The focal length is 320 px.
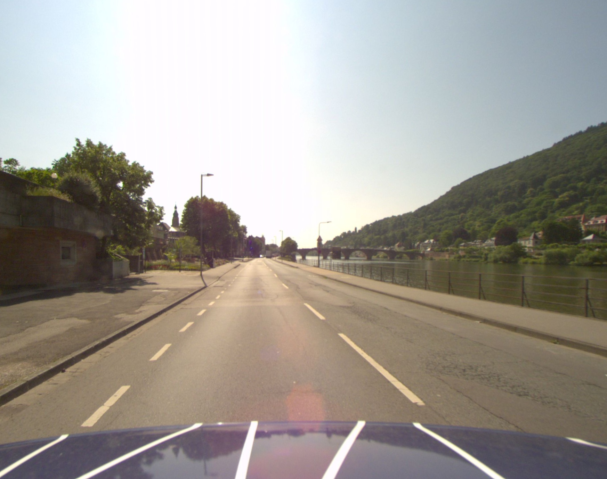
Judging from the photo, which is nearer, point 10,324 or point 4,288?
point 10,324

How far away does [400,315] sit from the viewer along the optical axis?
33.2ft

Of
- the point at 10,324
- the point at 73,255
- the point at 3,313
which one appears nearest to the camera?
the point at 10,324

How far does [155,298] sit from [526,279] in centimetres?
1325

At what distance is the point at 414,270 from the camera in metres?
18.8

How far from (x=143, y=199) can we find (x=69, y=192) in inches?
205

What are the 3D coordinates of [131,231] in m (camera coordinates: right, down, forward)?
(-11.19, -0.53, 19.03)

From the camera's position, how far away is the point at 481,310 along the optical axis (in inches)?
445

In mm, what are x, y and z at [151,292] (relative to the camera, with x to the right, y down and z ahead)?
(-7178, 2489, 13764)

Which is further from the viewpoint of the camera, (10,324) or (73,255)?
(73,255)

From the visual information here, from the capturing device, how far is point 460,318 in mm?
10193

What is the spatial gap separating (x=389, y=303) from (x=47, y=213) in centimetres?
1397

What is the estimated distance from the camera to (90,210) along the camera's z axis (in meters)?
14.1

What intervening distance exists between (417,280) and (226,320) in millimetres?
12804

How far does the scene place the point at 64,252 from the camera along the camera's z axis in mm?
13954

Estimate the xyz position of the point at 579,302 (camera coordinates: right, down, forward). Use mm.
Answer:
(7359, 1777, 9826)

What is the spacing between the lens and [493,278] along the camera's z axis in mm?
12882

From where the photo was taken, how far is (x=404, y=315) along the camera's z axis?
33.7 feet

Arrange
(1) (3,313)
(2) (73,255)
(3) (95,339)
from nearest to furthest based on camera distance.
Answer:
(3) (95,339) → (1) (3,313) → (2) (73,255)

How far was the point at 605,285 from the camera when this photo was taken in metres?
9.22

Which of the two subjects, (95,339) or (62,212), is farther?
(62,212)

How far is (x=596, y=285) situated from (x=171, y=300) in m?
12.9

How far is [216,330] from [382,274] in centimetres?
1770
